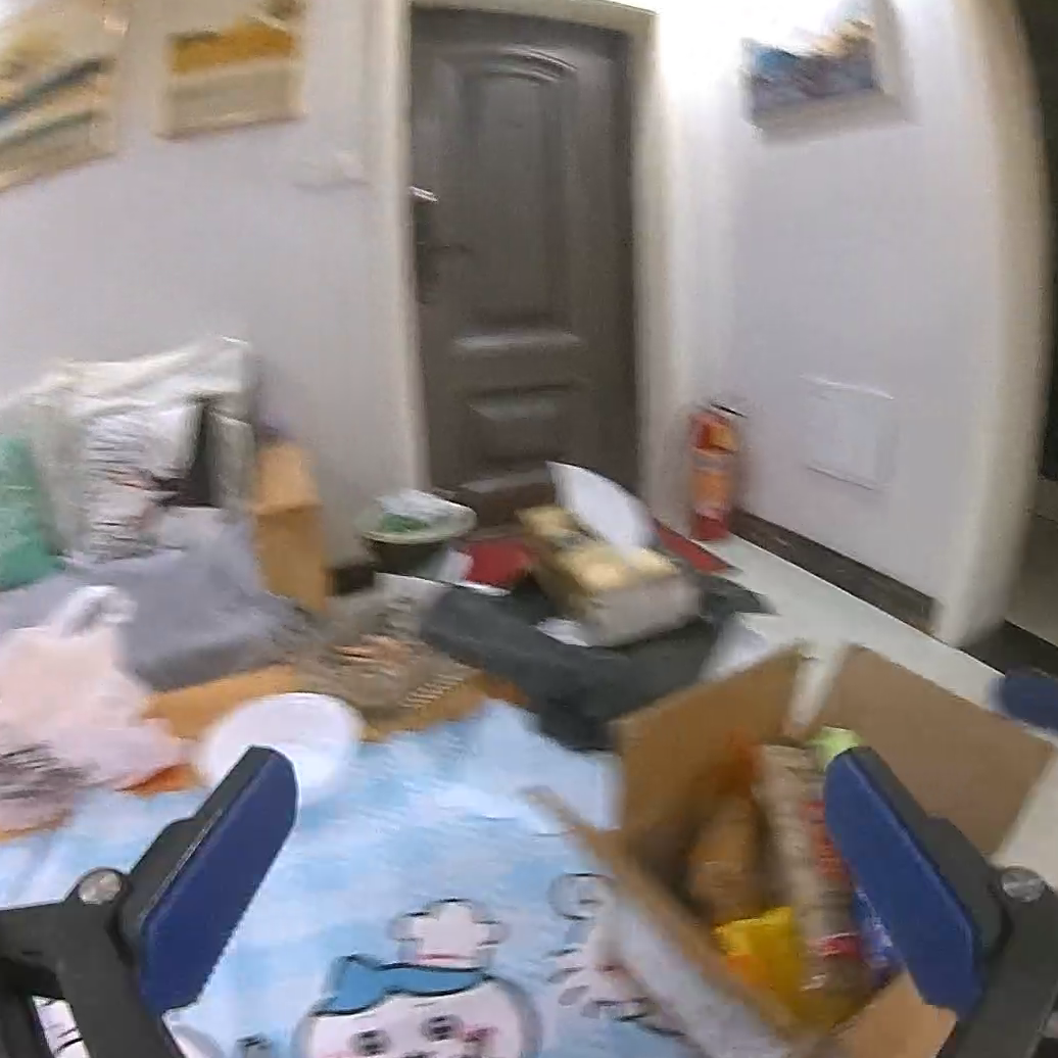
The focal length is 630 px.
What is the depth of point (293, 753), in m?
0.508
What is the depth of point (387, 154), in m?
1.449
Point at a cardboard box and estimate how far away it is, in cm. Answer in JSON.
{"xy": [963, 760], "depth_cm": 27.6}
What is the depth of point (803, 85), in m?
1.317
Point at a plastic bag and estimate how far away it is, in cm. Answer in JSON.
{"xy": [50, 723], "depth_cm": 36.6}
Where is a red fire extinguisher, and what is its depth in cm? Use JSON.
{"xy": [714, 428], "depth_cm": 202.5}
